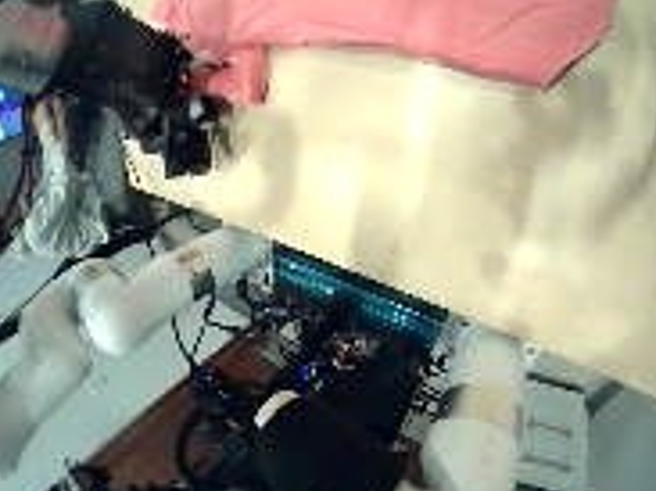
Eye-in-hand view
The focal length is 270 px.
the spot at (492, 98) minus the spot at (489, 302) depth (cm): -7.0
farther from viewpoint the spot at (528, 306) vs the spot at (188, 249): spot at (188, 249)
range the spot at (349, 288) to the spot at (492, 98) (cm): 33.2
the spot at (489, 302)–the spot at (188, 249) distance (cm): 43.3
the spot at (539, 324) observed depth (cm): 24.3
